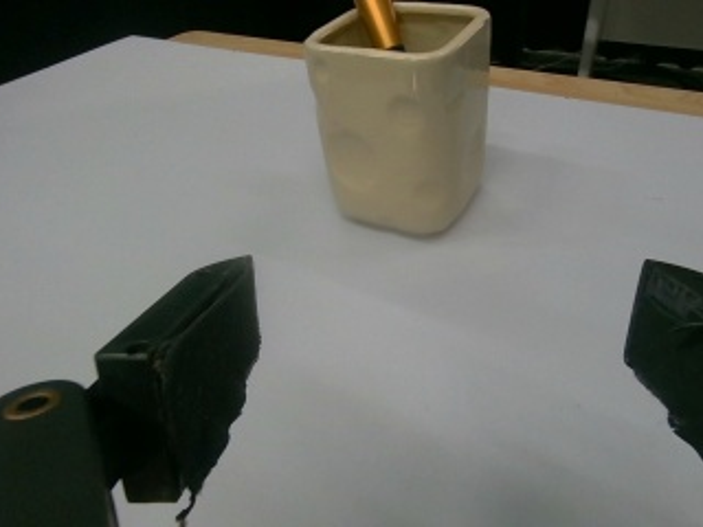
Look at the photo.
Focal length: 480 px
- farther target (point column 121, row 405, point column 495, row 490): Point column 495, row 490.
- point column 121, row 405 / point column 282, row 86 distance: 46 cm.
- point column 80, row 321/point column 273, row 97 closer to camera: Point column 80, row 321.
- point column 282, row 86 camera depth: 49 cm.
